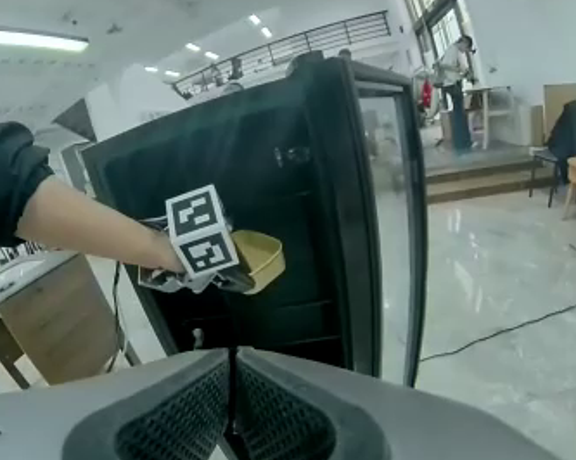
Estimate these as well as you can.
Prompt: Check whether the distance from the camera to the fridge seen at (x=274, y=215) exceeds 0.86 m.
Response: No.

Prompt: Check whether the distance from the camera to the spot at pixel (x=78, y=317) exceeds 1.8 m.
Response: No.

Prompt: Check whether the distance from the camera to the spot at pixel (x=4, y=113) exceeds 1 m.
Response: Yes.

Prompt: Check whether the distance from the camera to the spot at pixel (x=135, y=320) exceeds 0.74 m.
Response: Yes.

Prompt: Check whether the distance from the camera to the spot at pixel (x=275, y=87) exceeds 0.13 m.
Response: Yes.

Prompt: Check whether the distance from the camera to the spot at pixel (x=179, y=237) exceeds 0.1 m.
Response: Yes.

